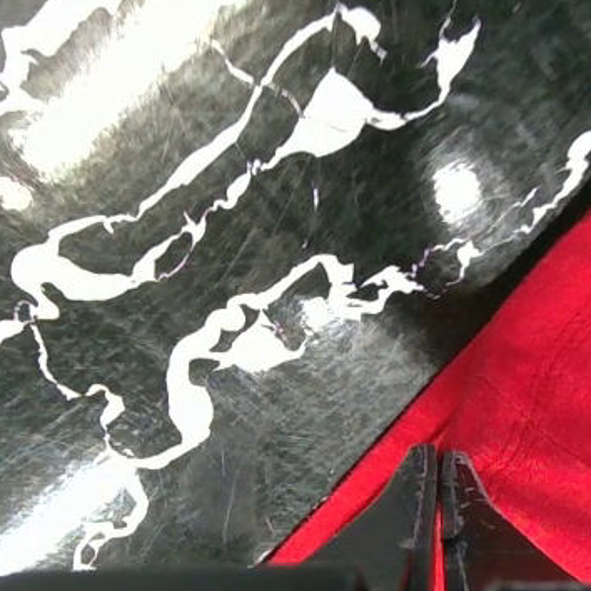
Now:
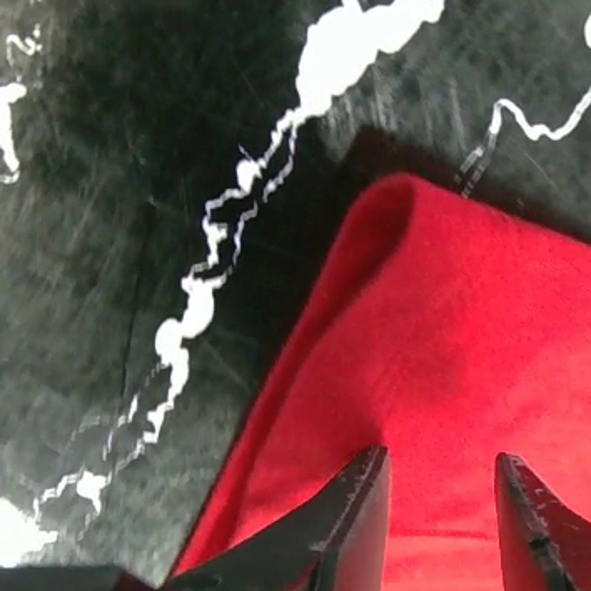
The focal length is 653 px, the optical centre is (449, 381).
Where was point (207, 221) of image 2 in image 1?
out of view
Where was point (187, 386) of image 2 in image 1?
[572, 195]
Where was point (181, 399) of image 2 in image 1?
[562, 204]
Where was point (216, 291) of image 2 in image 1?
out of view
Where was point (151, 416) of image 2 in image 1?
[536, 210]
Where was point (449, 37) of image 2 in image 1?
out of view
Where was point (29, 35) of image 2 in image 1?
out of view
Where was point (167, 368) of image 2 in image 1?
[568, 172]
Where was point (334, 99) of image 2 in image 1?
out of view
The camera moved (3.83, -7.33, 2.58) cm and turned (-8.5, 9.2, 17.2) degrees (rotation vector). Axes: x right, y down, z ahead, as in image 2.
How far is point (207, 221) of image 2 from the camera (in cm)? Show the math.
Match in image 1: out of view, so can't triangulate
Estimated depth ≈ 11.1 cm
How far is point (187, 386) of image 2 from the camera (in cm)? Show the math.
Match in image 1: (572, 195)
Lens distortion: small
With the camera's turn undone = (572, 195) rotated by (8.5, -9.2, -17.2) degrees = (393, 74)
Parallax in y = 74 - 386 = -312 px
Pixels from centre = 74 - 381 = -307 px
Depth = (focal length * move down - pixels from centre * move ahead) / parallax = (653 * (-7.33) - (-307) * 2.58) / (-312) = (-4786.49 - (-792.06)) / (-312) = -3994.43 / (-312) = 12.8 cm
